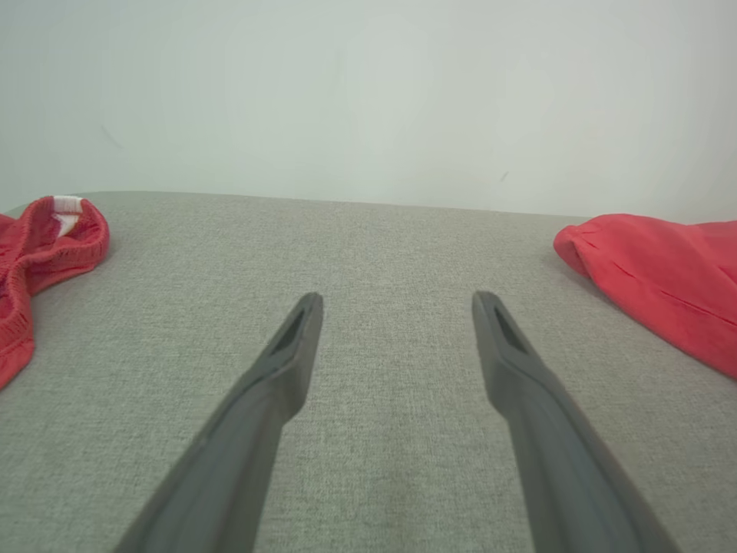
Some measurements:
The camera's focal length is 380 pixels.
Of the point at (516, 141) and the point at (677, 525), the shallower in depth is the point at (677, 525).
Of the point at (632, 421) and the point at (74, 185), the shallower in depth is the point at (632, 421).
Of the point at (63, 273) and the point at (527, 62), the shallower in depth is the point at (63, 273).
